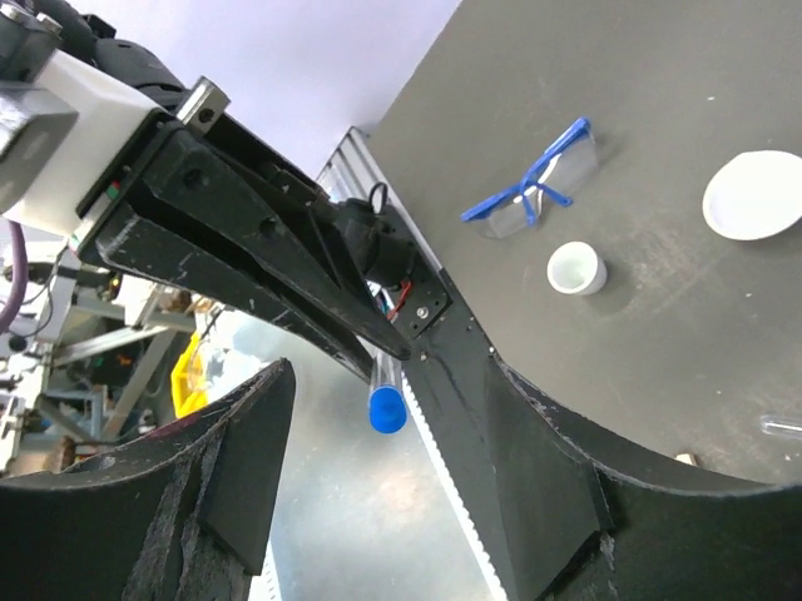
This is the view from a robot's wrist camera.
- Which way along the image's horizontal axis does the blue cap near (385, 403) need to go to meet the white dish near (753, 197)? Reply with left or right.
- Right.
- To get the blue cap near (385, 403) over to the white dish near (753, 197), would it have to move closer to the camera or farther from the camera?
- Farther.
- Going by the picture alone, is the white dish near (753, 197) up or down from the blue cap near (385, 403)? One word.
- Up.
